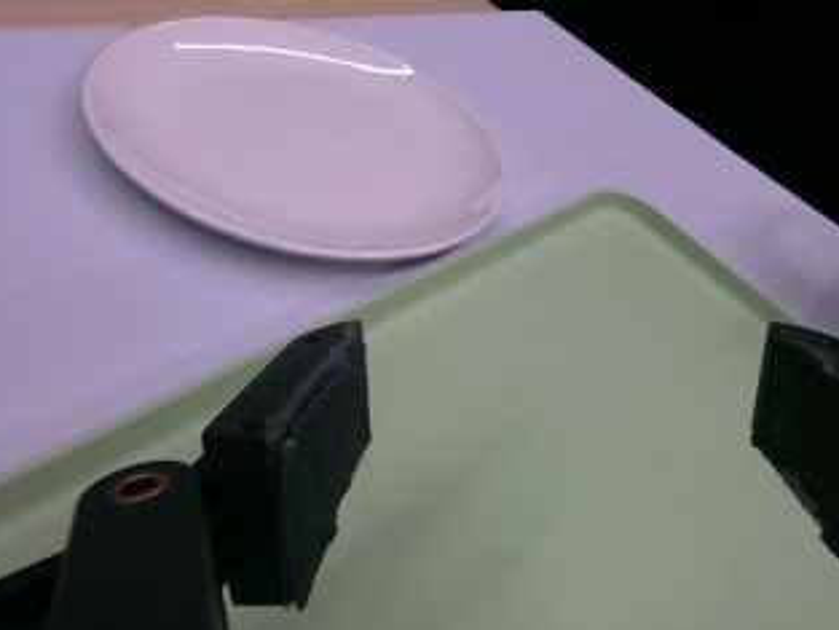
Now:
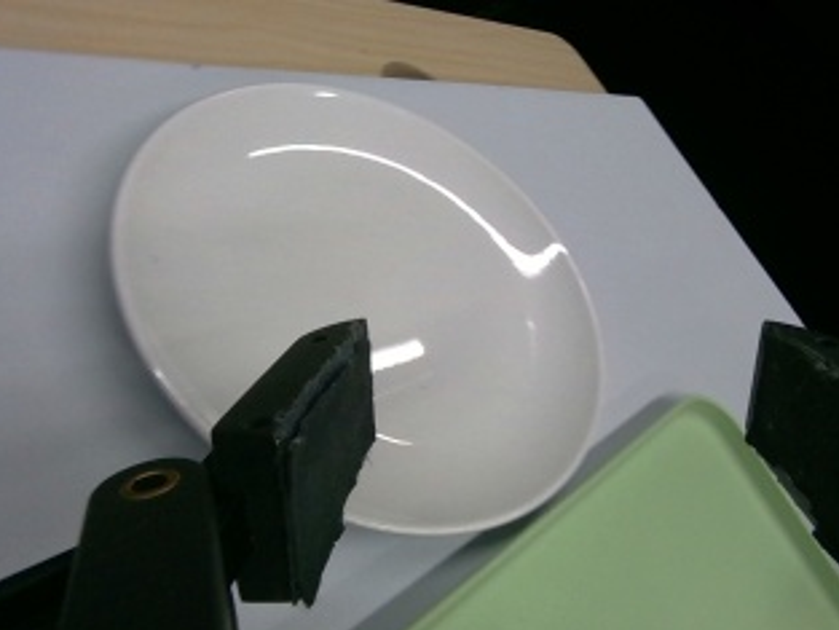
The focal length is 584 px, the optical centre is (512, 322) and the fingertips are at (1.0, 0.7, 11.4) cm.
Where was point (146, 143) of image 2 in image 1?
[94, 56]
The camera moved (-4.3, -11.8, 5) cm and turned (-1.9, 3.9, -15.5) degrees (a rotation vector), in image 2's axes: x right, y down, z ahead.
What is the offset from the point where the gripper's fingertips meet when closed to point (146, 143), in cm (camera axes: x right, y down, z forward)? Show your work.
Match in image 1: (94, 56)
Lens distortion: small
Corrected for the turn = (94, 56) rotated by (1.9, -3.9, 15.5) degrees = (119, -97)
Shift in y = -97 − 143 = -240 px
Pixels from centre = -97 − 322 = -419 px
Depth = (focal length × move down − pixels from centre × move ahead) / shift = (584 × (-11.8) − (-419) × 5) / (-240) = (-6891.2 − (-2095)) / (-240) = -4796.2 / (-240) = 20.0 cm
Right of the camera ≈ -12.7 cm
Down from the camera ≈ -6.2 cm
Offset = (right, down, depth) − fingertips = (-12.7, -6.2, 20.0) − (1.0, 0.7, 11.4) = (-13.7, -6.9, 8.6) cm
Is that point where the fingertips would close? no
